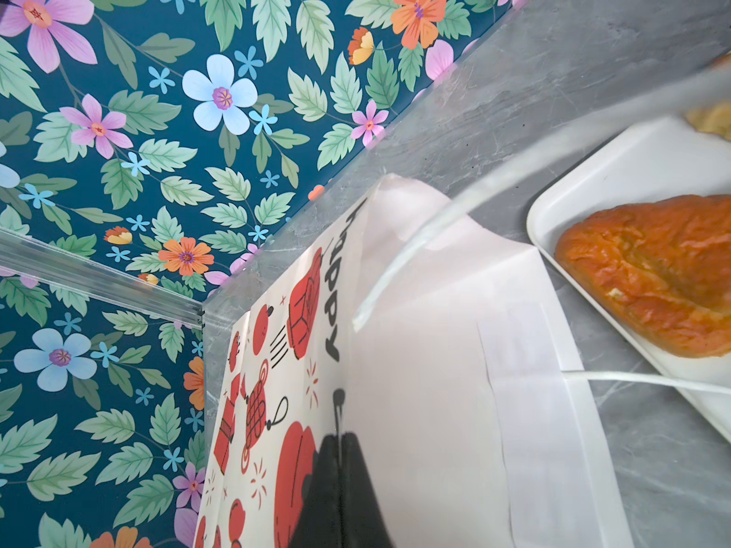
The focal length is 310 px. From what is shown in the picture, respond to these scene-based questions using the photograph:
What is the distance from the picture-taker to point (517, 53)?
1.240 feet

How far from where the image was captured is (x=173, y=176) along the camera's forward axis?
1.389 feet

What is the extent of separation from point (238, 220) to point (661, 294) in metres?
0.51

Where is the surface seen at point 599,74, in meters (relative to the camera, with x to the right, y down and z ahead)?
(0.221, -0.178, 0.314)

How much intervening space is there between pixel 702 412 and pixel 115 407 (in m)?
0.62

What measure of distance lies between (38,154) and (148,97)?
152 millimetres

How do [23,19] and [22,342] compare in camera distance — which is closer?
[23,19]

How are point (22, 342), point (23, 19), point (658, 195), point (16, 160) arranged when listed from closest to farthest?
point (658, 195) < point (23, 19) < point (16, 160) < point (22, 342)

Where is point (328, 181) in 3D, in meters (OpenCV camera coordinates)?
(-0.066, -0.145, 0.513)

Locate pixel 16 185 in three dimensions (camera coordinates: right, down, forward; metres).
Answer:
(-0.446, -0.107, 0.358)

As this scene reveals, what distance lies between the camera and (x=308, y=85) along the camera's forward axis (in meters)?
0.41

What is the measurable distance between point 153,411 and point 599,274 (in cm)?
58.6

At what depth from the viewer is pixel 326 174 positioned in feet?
1.66

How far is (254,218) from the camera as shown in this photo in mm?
515

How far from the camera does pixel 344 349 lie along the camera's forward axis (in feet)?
0.32

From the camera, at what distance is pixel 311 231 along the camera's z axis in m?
0.47

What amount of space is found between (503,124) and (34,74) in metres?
0.51

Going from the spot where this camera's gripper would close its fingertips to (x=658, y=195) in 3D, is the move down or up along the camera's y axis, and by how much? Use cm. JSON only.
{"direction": "up", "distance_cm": 10.7}

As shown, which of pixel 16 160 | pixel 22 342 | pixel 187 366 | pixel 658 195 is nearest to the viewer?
pixel 658 195

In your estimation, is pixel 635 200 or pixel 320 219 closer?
pixel 635 200

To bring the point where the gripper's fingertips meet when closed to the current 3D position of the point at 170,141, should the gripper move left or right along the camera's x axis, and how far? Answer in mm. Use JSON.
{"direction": "left", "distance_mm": 254}

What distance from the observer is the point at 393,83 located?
1.465ft

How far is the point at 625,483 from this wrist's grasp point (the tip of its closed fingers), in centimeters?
21.6

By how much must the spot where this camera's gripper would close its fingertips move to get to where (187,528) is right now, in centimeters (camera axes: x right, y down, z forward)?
(-24.5, 28.5, 31.8)

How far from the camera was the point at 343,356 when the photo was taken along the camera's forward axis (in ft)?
0.32

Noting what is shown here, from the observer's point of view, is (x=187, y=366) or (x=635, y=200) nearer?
(x=635, y=200)

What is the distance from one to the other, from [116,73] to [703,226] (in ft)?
1.73
